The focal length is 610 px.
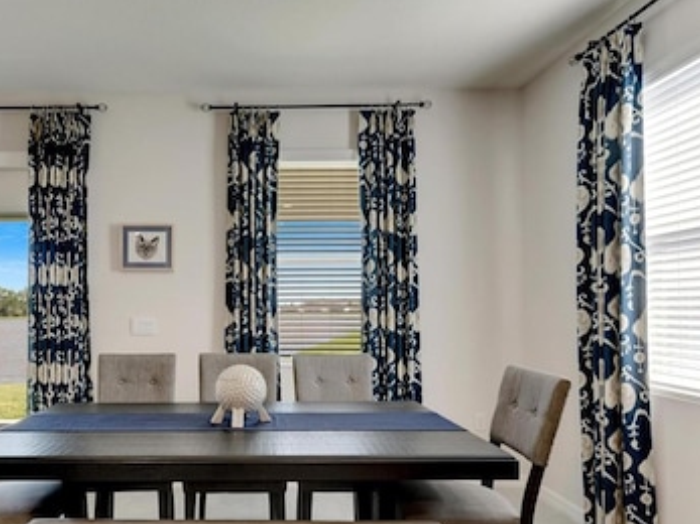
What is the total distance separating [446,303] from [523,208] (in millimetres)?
804

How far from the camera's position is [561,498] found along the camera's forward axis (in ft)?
12.7

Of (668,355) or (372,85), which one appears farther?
(372,85)

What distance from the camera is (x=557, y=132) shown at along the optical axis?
3.98 m

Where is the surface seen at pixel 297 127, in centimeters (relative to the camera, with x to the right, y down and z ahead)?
(-38, -91, 421)

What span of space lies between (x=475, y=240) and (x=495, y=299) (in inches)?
16.6

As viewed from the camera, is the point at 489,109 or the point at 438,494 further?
the point at 489,109

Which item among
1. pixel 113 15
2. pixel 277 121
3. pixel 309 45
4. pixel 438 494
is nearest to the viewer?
pixel 438 494

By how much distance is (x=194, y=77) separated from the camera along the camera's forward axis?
3.80 meters

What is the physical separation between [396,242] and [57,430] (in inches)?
98.0

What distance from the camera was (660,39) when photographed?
3097 mm

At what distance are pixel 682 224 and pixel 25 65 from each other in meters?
3.55

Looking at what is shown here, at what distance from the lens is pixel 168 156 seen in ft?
13.3

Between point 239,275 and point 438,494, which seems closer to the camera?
point 438,494

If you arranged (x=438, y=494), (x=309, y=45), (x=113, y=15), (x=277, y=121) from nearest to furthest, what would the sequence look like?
(x=438, y=494), (x=113, y=15), (x=309, y=45), (x=277, y=121)

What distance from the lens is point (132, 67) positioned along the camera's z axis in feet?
11.7

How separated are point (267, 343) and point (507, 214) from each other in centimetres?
185

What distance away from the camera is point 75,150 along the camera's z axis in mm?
3844

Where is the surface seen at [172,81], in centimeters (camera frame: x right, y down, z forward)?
(-115, -116, 385)

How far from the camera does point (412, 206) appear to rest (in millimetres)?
4135

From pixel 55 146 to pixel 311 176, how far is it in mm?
1747

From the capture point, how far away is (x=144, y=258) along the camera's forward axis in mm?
3968

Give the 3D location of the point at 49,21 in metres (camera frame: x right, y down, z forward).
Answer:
(-1.52, -1.22, 2.92)
